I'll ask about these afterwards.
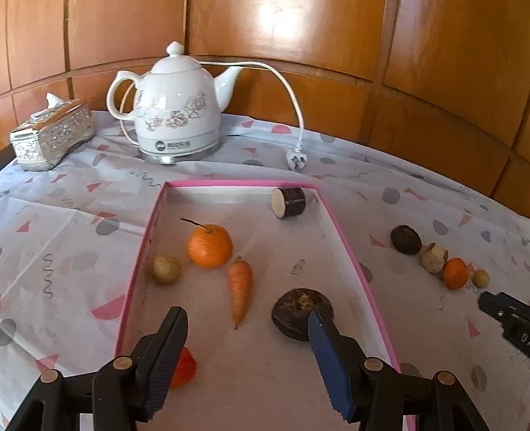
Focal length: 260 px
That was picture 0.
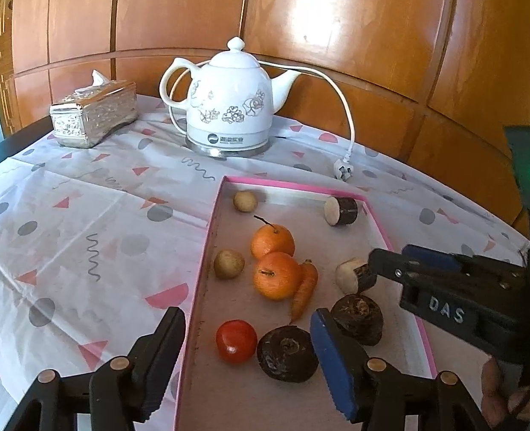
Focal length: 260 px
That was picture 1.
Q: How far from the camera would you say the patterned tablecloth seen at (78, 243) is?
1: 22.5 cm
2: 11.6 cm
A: 1
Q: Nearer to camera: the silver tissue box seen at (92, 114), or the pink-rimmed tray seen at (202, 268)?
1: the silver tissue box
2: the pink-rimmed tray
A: 2
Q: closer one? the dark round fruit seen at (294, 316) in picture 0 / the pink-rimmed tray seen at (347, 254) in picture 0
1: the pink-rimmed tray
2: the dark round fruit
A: 2
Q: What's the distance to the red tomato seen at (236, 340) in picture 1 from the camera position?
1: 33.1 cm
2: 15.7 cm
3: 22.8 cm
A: 2
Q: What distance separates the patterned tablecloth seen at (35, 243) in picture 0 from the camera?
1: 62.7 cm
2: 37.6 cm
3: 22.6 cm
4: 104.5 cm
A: 3
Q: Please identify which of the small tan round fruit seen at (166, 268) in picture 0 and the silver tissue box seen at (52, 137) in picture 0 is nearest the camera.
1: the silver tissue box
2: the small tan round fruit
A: 2
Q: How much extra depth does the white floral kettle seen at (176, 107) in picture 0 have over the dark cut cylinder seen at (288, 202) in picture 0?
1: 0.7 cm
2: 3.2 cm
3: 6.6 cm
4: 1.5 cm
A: 3
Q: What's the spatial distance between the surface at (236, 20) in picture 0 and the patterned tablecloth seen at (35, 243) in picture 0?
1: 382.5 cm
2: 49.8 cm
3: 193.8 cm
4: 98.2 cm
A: 2
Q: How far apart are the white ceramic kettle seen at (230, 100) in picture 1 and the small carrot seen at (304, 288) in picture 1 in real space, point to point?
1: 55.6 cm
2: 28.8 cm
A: 2
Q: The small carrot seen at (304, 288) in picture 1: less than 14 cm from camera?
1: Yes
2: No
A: 2
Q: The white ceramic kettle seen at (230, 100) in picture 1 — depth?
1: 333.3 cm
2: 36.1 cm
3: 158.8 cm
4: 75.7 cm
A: 2
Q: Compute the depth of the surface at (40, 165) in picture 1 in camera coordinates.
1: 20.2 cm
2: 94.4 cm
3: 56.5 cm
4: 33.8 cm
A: 4
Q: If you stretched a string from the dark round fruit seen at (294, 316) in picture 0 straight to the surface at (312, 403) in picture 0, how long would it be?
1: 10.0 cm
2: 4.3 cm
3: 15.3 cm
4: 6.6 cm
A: 4
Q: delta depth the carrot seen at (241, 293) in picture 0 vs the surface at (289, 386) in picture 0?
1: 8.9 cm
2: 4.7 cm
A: 2
